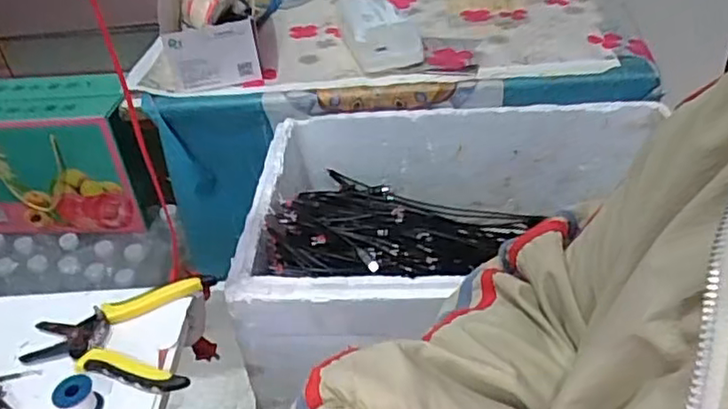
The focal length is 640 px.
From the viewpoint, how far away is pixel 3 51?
1.089 metres

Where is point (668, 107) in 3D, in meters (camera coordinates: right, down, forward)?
(0.396, -0.126, 0.832)

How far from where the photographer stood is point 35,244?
3.709 ft

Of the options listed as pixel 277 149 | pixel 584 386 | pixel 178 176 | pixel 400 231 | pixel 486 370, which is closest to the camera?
pixel 584 386

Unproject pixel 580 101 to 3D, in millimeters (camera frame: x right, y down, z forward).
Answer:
(282, -135, 833)

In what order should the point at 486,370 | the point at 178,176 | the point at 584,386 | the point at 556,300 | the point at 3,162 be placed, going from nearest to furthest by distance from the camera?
1. the point at 584,386
2. the point at 486,370
3. the point at 556,300
4. the point at 178,176
5. the point at 3,162

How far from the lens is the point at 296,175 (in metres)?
0.915

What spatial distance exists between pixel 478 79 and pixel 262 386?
1.545 feet

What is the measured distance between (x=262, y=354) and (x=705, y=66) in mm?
1260

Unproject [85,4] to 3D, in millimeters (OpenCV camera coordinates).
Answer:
(-451, -323, 1016)

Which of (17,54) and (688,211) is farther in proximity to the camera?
(17,54)

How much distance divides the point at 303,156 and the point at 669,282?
0.704 m

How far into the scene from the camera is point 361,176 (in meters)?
0.916

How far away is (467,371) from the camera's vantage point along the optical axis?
302mm

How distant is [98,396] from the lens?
1.693 ft

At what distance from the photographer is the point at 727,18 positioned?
1.380 metres

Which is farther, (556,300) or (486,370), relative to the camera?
(556,300)

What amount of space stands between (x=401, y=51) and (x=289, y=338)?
0.424 meters

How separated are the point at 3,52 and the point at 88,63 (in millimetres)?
147

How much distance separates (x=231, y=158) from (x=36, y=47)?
0.443 metres

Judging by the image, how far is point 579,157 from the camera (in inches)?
34.41

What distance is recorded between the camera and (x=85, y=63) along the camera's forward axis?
1.094 metres

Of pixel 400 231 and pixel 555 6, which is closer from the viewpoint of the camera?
pixel 400 231
